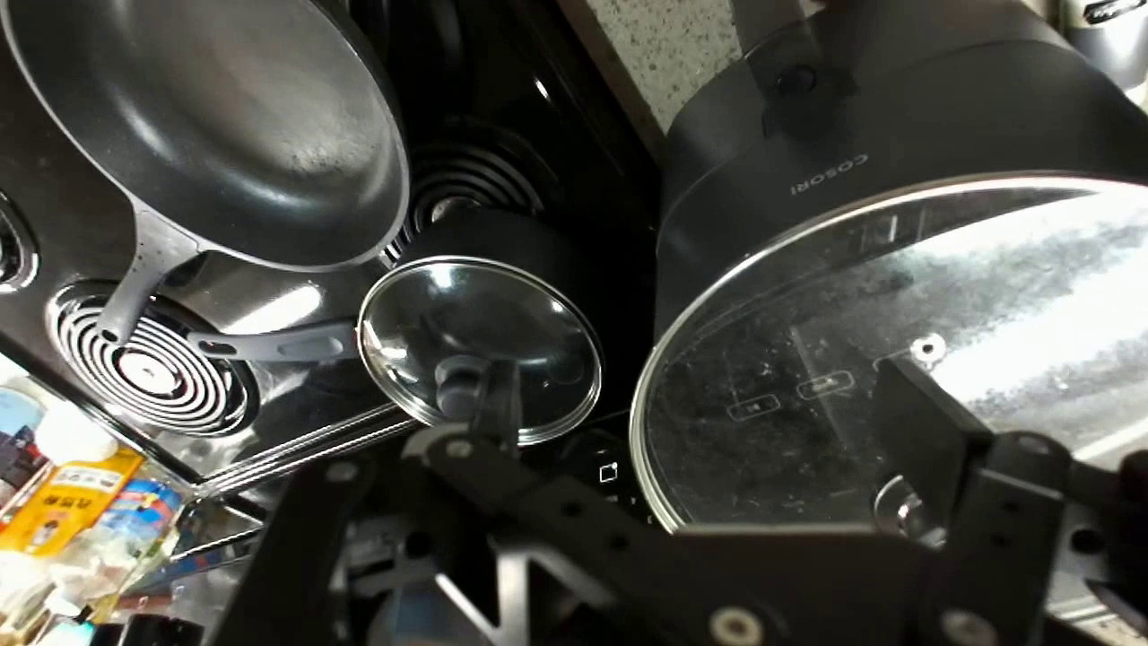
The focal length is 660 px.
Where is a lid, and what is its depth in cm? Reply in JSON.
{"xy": [460, 312], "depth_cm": 46.1}
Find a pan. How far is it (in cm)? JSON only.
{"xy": [217, 97], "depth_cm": 49.0}
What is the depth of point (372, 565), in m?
0.112
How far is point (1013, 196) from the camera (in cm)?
22.9
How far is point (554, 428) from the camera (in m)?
0.515
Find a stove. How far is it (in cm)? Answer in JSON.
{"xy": [524, 144], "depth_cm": 48.1}
